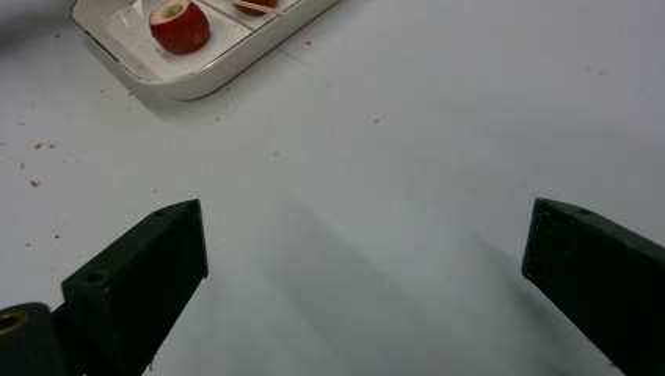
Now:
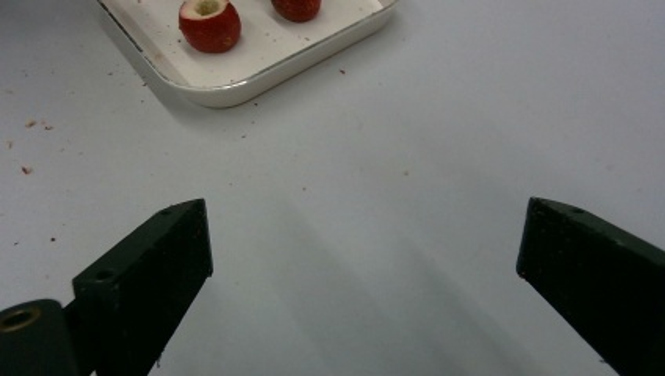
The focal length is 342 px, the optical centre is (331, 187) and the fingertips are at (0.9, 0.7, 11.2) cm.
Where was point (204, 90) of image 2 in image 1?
[174, 80]
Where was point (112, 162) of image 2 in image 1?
[104, 163]
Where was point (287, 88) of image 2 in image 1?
[257, 68]
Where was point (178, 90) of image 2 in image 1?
[154, 88]
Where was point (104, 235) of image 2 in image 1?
[99, 226]
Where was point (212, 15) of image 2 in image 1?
[176, 16]
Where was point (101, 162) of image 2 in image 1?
[95, 165]
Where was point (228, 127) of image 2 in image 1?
[204, 114]
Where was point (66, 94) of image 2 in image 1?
[66, 116]
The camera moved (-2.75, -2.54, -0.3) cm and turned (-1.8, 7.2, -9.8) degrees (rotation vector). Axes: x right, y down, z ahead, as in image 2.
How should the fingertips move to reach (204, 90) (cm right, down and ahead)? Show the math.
In image 1: (174, 80)
Lens distortion: small
Corrected for the turn = (174, 80) rotated by (1.8, -7.2, 9.8) degrees = (140, 29)
Parallax in x = 140 - 204 = -64 px
Pixels from centre = 140 - 331 = -191 px
Depth = (focal length * move right - pixels from centre * move ahead) / parallax = (342 * (-2.75) - (-191) * (-0.3)) / (-64) = (-940.5 - 57.3) / (-64) = -997.8 / (-64) = 15.6 cm
Right of the camera = (x - centre x) * depth / focal length = (204 - 331) * 15.6 / 342 = -5.8 cm
Down from the camera = (y - centre y) * depth / focal length = (90 - 187) * 15.6 / 342 = -4.4 cm
From the fingertips = (right, down, depth) - fingertips = (-5.8, -4.4, 15.6) - (0.9, 0.7, 11.2) = (-6.7, -5.1, 4.4) cm
Is that point where the fingertips would close? no
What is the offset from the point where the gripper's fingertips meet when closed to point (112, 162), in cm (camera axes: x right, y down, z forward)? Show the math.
In image 1: (104, 163)
Lens distortion: small
Corrected for the turn = (104, 163) rotated by (1.8, -7.2, 9.8) degrees = (44, 103)
Parallax in x = 44 - 112 = -68 px
Pixels from centre = 44 - 331 = -287 px
Depth = (focal length * move right - pixels from centre * move ahead) / parallax = (342 * (-2.75) - (-287) * (-0.3)) / (-68) = (-940.5 - 86.1) / (-68) = -1026.6 / (-68) = 15.1 cm
Right of the camera = (x - centre x) * depth / focal length = (112 - 331) * 15.1 / 342 = -9.7 cm
Down from the camera = (y - centre y) * depth / focal length = (162 - 187) * 15.1 / 342 = -1.1 cm
From the fingertips = (right, down, depth) - fingertips = (-9.7, -1.1, 15.1) - (0.9, 0.7, 11.2) = (-10.6, -1.8, 3.9) cm
Is that point where the fingertips would close? no
